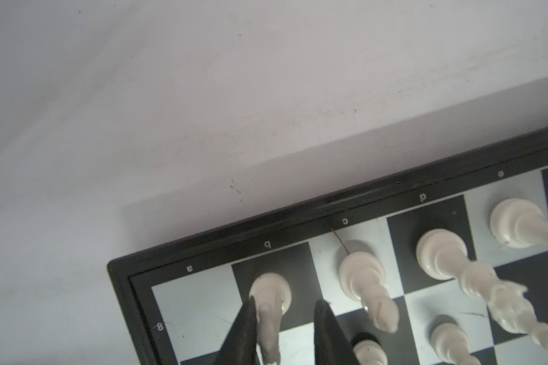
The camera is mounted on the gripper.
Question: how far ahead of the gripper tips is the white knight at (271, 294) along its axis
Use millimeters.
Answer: 15 millimeters

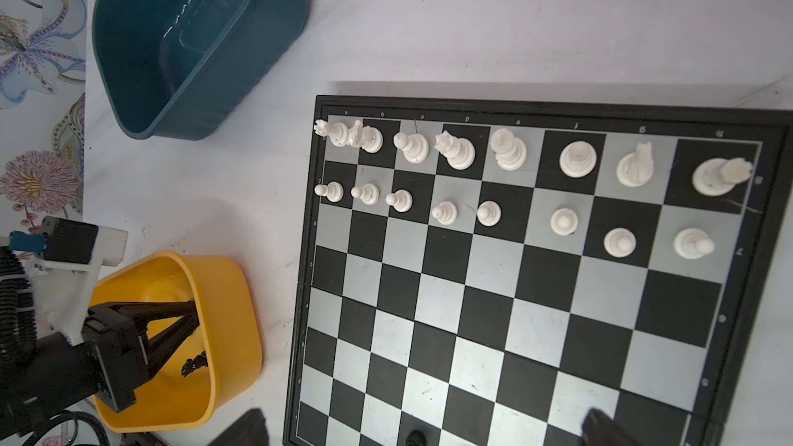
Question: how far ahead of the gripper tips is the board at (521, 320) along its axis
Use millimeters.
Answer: 113 millimeters

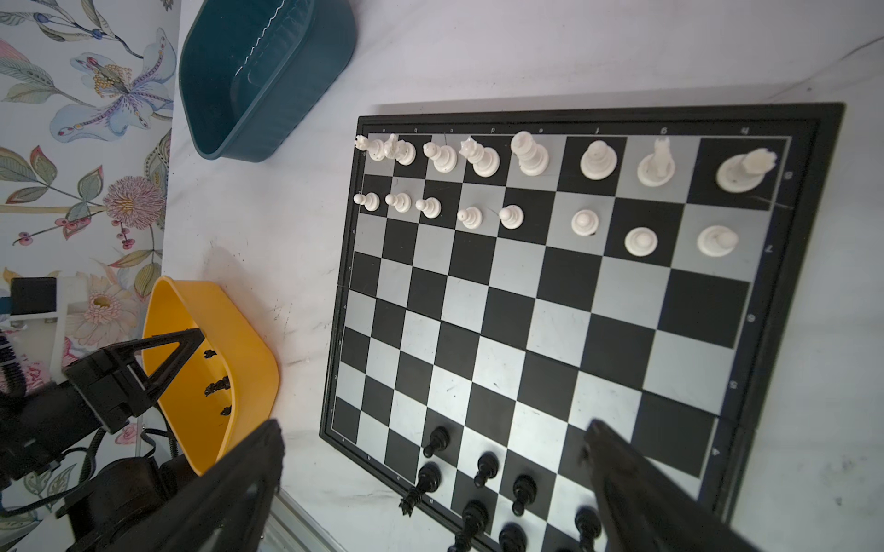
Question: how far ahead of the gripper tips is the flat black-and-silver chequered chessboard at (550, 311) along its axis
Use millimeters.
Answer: 115 millimeters

